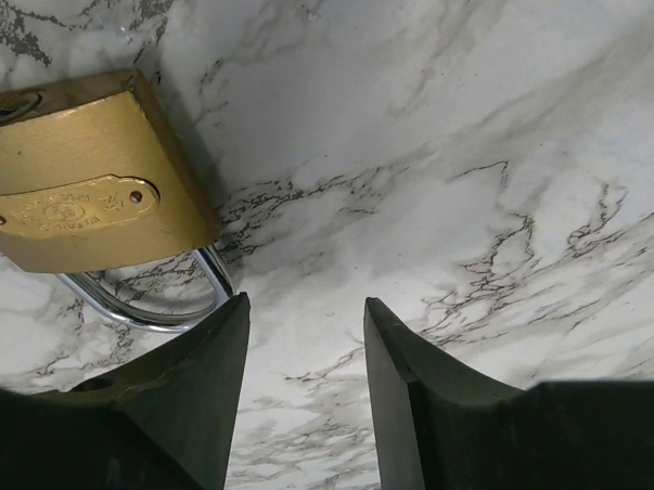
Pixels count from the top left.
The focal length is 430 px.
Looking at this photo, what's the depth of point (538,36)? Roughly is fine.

Looks like 4 in.

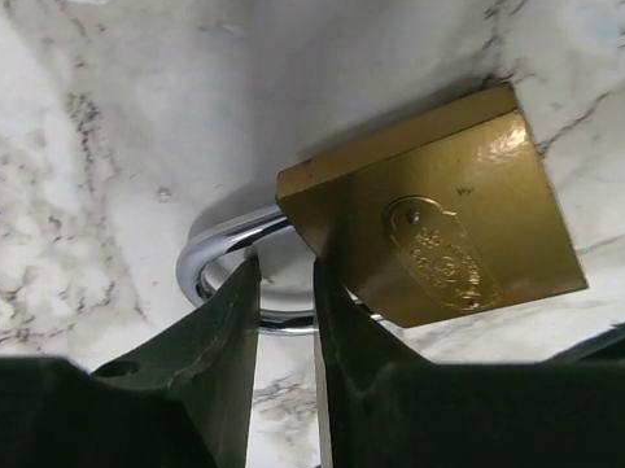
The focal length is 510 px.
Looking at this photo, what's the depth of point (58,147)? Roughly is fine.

Looks like 4 in.

